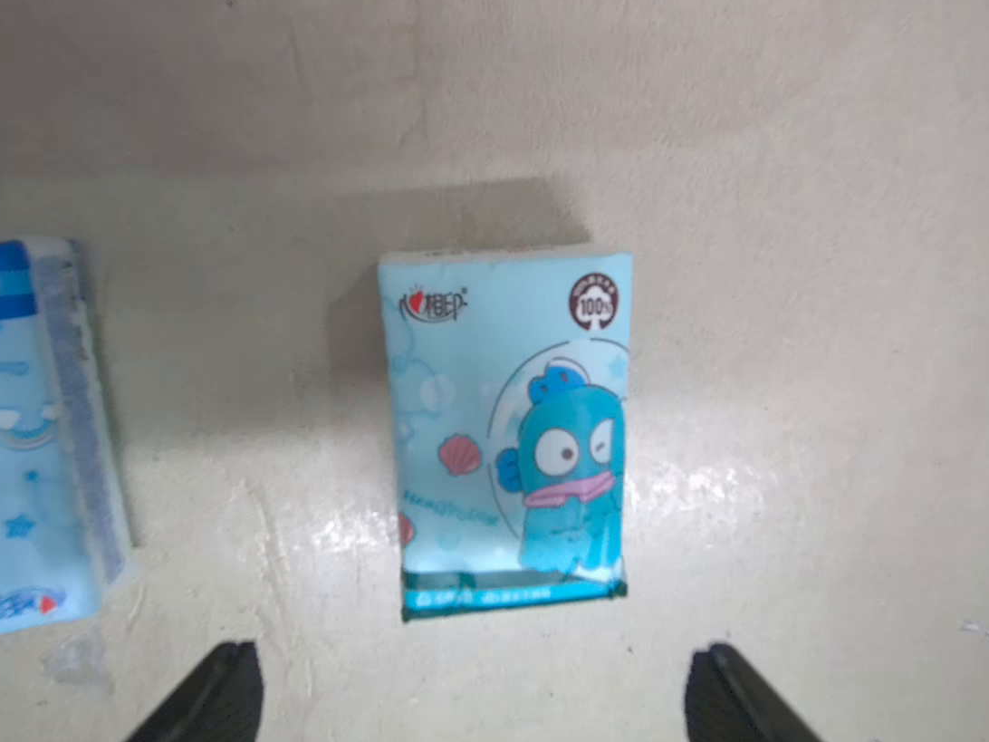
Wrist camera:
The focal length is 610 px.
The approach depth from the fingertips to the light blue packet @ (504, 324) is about 1.7in.
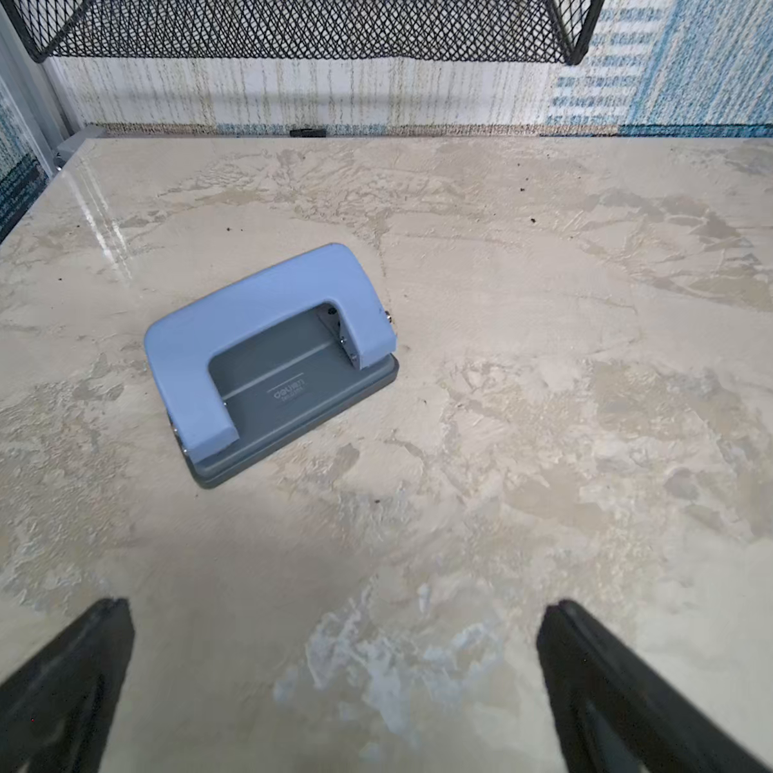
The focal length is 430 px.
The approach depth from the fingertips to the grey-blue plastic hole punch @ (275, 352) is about 4.8in.
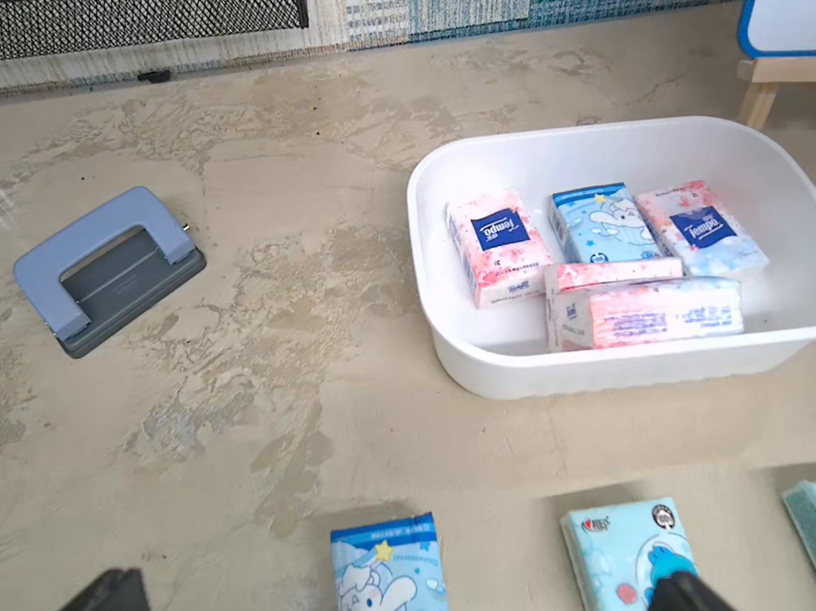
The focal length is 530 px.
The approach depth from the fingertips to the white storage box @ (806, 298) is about 8.6in.
